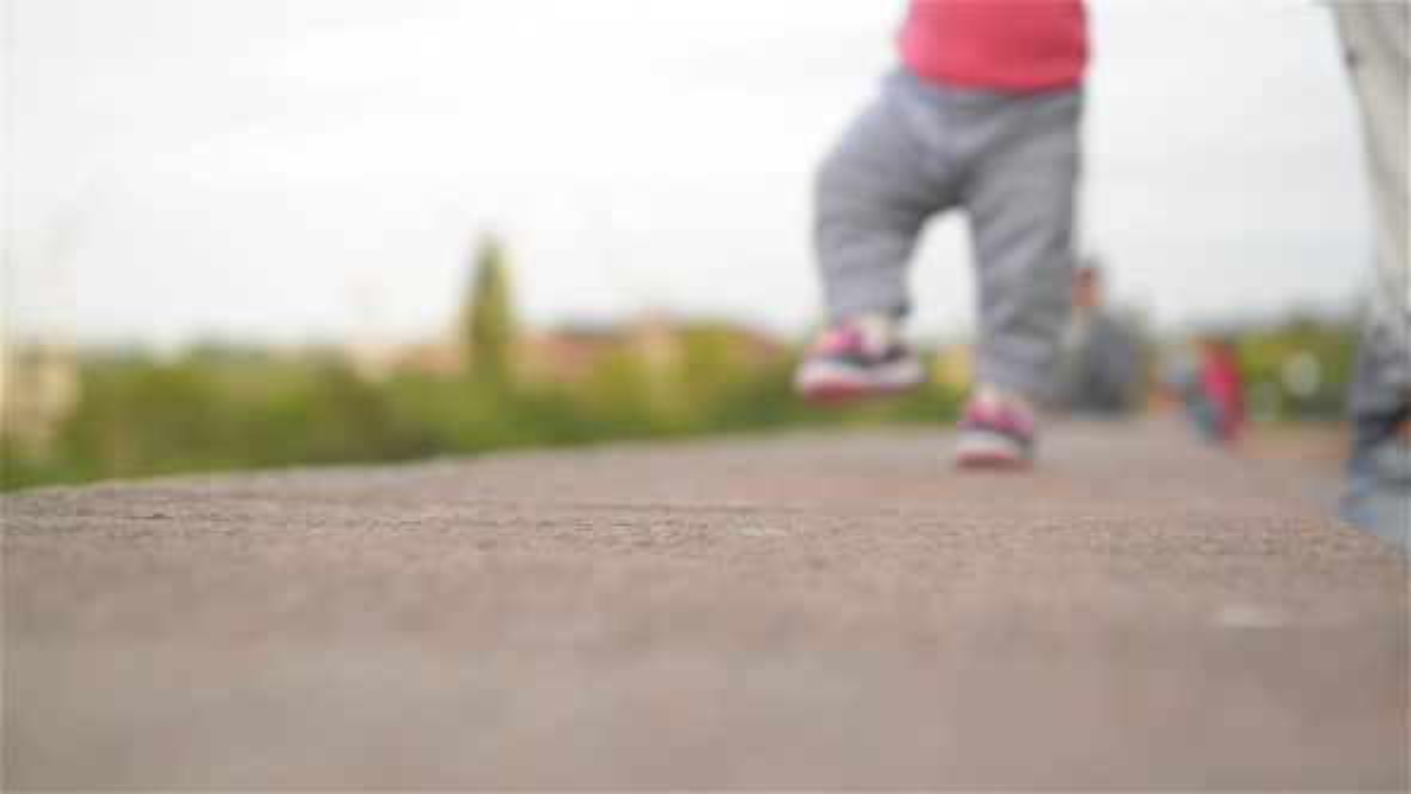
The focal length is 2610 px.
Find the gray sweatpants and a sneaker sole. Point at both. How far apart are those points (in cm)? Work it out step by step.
Gray sweatpants: pixel (972, 178), depth: about 278.8 cm
Sneaker sole: pixel (854, 381), depth: about 263.9 cm
Gap across the image: about 25.6 cm
Depth gap = 278.8 - 263.9 = 14.9 cm
Straight-line distance = sqrt(gap across the image^2 + depth gap^2) = sqrt(25.6^2 + 14.9^2) = 29.6 cm
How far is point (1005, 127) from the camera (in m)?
2.744
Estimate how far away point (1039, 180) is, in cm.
274.6
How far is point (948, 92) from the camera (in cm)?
276.6
